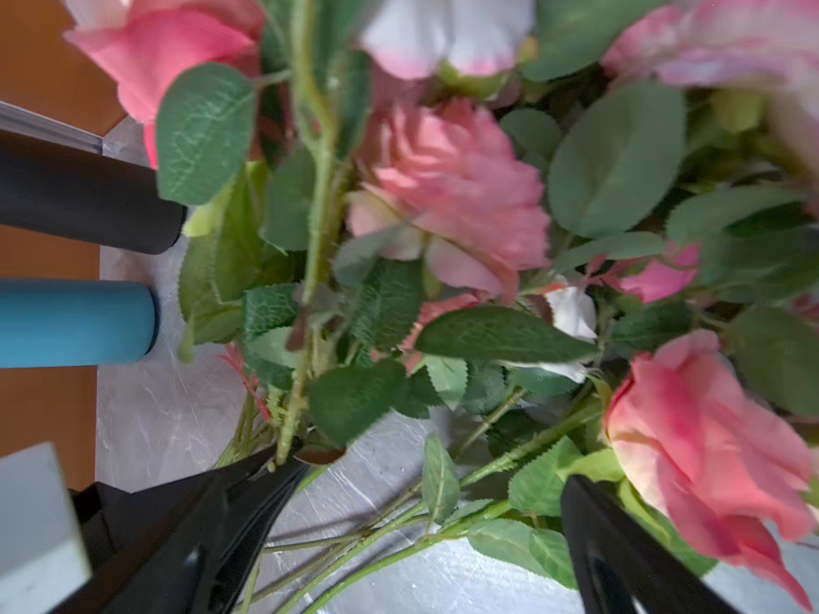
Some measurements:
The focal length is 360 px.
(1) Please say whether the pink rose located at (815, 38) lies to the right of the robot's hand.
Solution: Yes
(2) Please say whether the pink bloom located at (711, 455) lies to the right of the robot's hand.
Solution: Yes
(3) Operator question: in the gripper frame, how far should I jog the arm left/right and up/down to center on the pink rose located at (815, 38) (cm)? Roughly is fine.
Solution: right: 9, up: 10
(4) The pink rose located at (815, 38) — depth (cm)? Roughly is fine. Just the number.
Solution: 8
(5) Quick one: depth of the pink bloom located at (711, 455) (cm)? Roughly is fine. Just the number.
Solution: 11
